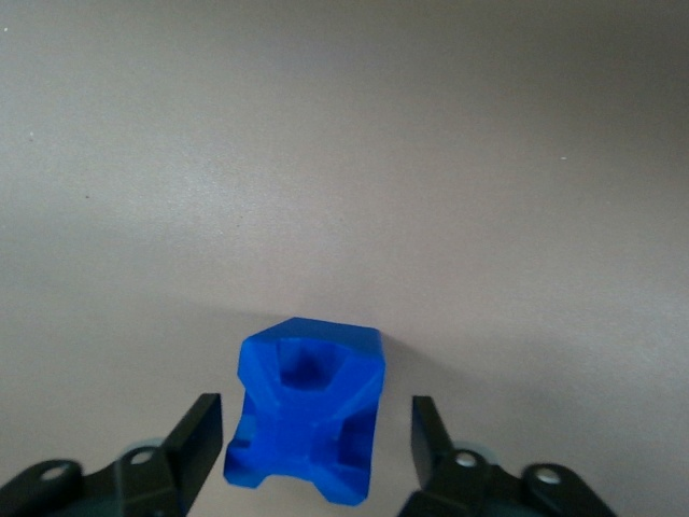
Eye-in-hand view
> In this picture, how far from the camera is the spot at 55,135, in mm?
Close to 208 mm.
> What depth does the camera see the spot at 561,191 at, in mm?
Depth: 195 mm.
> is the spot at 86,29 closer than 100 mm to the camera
No.
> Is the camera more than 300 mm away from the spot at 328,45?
No.
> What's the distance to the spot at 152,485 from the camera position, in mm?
Roughly 89 mm from the viewpoint.
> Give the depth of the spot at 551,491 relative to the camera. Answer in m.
Around 0.091 m.
